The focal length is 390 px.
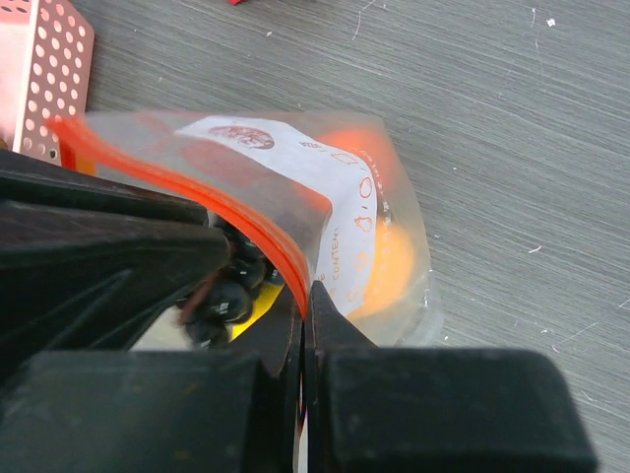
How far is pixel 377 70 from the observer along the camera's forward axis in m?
0.359

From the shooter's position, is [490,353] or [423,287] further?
[423,287]

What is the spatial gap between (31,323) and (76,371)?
59 millimetres

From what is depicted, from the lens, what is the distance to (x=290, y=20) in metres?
0.366

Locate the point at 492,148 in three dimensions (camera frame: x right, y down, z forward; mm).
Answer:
(167, -85, 351)

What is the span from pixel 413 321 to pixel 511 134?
19.2 cm

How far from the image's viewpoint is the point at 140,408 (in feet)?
0.104

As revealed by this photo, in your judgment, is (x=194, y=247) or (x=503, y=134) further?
(x=503, y=134)

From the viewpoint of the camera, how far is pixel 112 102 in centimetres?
37.1

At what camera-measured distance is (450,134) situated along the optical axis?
0.353 m

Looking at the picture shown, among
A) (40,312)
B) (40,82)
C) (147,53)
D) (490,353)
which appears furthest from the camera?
(147,53)

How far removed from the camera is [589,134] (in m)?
0.347

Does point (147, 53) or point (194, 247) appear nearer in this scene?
point (194, 247)

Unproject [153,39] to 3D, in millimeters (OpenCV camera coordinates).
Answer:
(-152, -195, 372)

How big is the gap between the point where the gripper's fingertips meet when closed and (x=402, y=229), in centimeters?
21.1

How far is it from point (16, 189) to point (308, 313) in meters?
0.078

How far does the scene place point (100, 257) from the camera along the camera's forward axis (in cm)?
8.5

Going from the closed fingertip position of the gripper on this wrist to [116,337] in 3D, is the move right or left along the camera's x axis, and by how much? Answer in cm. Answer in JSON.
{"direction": "left", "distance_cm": 5.0}

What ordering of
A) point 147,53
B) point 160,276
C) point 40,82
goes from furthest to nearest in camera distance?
point 147,53 > point 40,82 > point 160,276

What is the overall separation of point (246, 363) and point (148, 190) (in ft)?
0.329

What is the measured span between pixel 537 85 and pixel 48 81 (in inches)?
16.73

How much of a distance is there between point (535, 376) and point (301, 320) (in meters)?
0.074

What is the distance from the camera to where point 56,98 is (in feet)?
1.063

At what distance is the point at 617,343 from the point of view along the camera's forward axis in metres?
0.337

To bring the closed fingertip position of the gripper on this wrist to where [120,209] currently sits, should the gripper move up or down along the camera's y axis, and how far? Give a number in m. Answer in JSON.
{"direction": "up", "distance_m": 0.027}

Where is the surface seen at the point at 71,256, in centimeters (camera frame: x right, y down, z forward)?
(-4.9, 0.3, 7.9)

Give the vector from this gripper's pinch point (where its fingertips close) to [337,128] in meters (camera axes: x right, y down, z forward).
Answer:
(0.027, -0.121, 0.204)
